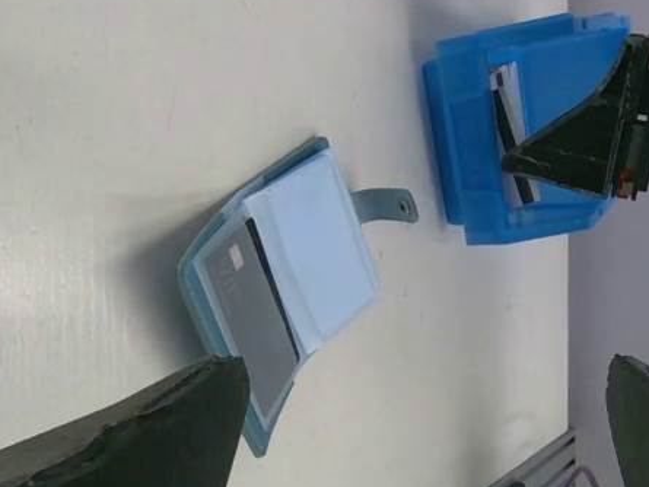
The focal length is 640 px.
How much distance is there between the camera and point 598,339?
788 mm

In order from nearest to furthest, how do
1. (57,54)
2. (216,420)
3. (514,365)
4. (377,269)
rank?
(216,420) → (57,54) → (377,269) → (514,365)

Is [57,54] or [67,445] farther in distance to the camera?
[57,54]

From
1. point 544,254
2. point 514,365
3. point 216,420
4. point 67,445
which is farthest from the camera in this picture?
point 544,254

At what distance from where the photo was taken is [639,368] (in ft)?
0.391

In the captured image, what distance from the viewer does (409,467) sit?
455 millimetres

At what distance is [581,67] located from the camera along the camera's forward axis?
0.575 m

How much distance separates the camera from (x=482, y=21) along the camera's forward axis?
1.910 feet

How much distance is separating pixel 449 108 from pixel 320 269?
0.181m

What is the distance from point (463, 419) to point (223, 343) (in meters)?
0.310

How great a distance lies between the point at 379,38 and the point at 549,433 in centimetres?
51.4

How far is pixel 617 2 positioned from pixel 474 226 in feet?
1.732

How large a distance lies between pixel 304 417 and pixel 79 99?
20.2 centimetres

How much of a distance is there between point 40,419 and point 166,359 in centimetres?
5.9

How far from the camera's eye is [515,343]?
631mm

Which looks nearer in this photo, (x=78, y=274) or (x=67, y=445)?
(x=67, y=445)

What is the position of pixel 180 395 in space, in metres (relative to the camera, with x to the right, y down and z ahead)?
(-0.026, 0.028, 0.116)

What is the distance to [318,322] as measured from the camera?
1.172ft

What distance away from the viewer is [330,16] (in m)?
0.401

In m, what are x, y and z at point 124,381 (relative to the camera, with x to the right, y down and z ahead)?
(-0.084, 0.060, 0.280)

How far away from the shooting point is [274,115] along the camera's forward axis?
35.9 centimetres

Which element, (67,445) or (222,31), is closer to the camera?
(67,445)

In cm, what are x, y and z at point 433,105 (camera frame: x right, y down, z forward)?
(8.3, -10.4, 48.9)
